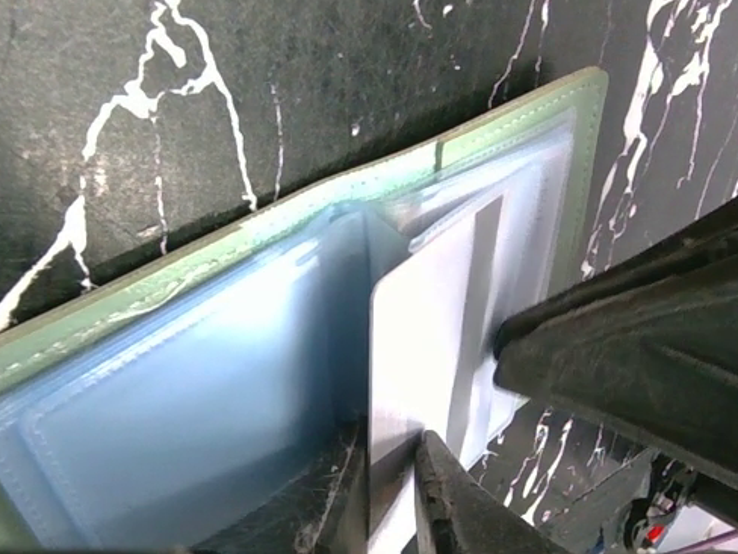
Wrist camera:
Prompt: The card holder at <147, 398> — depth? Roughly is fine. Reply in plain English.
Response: The card holder at <147, 398> sits about 11cm away.

